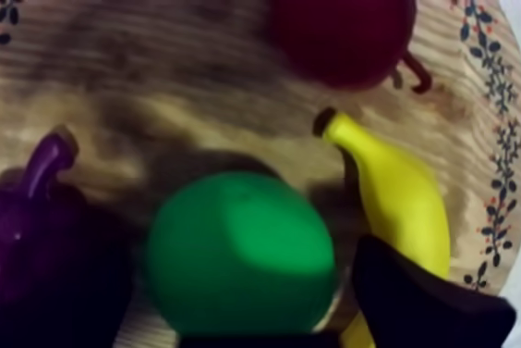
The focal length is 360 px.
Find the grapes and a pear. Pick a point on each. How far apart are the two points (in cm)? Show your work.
Grapes: at (26, 251), depth ≈ 11.1 cm
Pear: at (238, 255), depth ≈ 10.3 cm
Offset across the image ≈ 7.6 cm
Depth offset = 11.1 - 10.3 = 0.8 cm
Total distance = √(offset across the image² + depth offset²) = √(7.6² + 0.8²) = 7.6 cm
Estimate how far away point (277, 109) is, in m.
0.145
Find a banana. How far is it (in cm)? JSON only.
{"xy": [394, 194], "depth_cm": 12.9}
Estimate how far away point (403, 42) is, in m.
0.100
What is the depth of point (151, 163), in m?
0.149
